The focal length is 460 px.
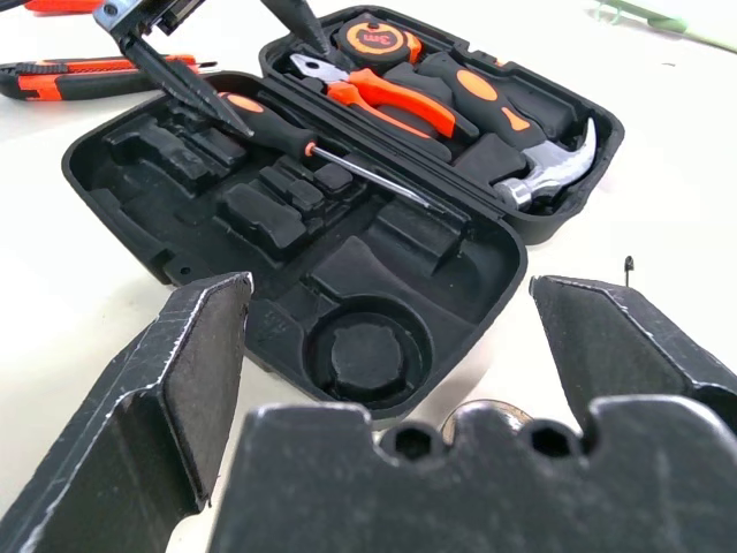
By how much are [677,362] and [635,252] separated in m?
0.23

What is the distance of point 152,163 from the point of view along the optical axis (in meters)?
0.28

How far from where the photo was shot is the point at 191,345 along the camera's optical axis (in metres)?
0.07

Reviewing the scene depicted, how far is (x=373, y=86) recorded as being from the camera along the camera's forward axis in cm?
31.3

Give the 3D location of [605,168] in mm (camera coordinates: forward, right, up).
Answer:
(278, 148, 65)

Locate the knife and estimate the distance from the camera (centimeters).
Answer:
(98,78), 31.7 centimeters

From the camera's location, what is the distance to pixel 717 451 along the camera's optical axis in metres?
0.04

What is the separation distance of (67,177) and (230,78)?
12.4cm

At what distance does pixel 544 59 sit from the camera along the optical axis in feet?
1.23

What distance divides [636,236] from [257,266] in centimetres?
22.0

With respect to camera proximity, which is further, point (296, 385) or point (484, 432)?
point (296, 385)

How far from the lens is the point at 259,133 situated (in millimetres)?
284

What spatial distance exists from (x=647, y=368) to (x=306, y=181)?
0.745ft

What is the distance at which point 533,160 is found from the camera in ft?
0.93

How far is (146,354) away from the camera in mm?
62

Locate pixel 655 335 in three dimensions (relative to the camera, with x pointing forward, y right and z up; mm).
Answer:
(65, 42, -9)

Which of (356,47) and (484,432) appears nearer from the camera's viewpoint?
(484,432)

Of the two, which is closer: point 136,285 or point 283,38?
point 136,285
